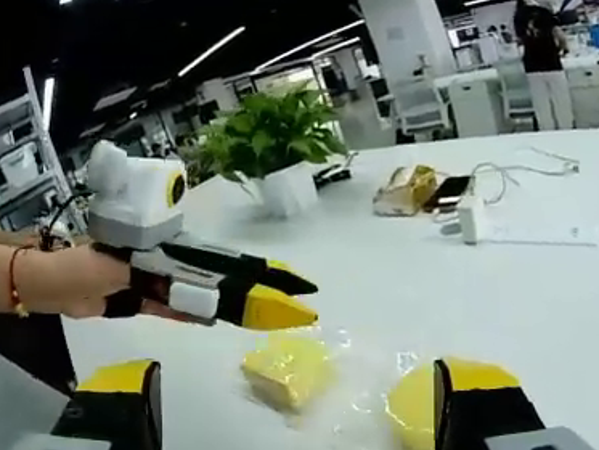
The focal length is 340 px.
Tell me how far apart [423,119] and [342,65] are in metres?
2.76

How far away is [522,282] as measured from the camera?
0.36m

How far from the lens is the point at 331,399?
0.32 m

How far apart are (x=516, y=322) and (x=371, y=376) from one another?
0.571 ft

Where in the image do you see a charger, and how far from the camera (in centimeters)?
(468,222), 47.3 centimeters

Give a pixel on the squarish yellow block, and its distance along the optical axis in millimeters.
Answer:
(288, 368), 335 millimeters

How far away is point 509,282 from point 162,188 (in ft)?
1.34

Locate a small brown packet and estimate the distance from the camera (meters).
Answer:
[403, 190], 0.640 meters

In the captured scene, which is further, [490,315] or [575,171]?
[575,171]

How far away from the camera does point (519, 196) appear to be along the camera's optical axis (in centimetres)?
54.9

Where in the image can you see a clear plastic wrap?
(366,402)

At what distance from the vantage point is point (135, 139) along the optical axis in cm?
507.8

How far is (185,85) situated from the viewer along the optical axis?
5085 mm

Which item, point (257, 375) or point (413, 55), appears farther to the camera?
point (413, 55)

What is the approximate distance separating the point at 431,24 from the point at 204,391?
579.8 cm

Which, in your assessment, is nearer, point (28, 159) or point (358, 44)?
point (28, 159)

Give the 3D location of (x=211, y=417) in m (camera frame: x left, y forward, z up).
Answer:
(0.104, 0.347, -0.229)

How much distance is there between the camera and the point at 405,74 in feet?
16.39

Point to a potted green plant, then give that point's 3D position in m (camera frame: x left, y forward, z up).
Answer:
(278, 145), at (0.049, 0.790, 0.189)

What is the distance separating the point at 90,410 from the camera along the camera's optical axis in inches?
2.79

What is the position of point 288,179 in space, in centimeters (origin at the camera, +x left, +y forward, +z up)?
(2.8, 83.2, 11.3)

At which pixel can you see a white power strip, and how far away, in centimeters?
(548,230), 42.3 centimeters

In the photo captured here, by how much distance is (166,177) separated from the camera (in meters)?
0.23
